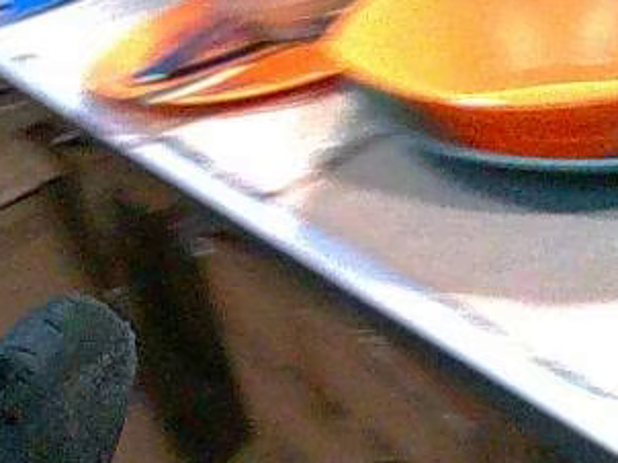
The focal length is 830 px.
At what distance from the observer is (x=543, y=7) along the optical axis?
1.259 ft

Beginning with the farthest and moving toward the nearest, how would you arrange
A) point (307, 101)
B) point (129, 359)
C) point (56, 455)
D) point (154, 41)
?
1. point (154, 41)
2. point (307, 101)
3. point (129, 359)
4. point (56, 455)

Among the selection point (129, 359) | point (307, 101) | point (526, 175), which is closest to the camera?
point (129, 359)

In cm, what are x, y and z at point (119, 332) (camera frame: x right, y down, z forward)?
(-2.2, 1.2, 9.7)

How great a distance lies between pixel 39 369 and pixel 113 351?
0.016 m

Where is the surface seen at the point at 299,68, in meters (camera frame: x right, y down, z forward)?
(-0.005, -0.089, 0.455)

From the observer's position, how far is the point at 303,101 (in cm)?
42.9

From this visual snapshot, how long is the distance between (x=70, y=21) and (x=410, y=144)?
0.385 m

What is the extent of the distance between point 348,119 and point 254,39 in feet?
0.431

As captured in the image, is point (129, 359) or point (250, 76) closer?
point (129, 359)

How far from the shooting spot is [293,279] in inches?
13.05

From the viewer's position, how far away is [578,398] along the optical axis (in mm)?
228

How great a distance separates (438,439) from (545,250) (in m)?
0.225

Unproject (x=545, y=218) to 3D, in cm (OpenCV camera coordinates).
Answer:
(8.8, -0.5, 30.4)

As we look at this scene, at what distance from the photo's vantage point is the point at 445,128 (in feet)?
0.951

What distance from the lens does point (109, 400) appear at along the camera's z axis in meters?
0.092

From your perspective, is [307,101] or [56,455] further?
[307,101]

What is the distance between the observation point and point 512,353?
249 millimetres

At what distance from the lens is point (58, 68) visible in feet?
1.819

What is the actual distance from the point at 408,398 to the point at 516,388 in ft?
0.851

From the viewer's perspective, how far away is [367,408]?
548 mm

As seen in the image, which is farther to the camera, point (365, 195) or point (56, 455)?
point (365, 195)

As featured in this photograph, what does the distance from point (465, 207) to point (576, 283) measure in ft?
0.203
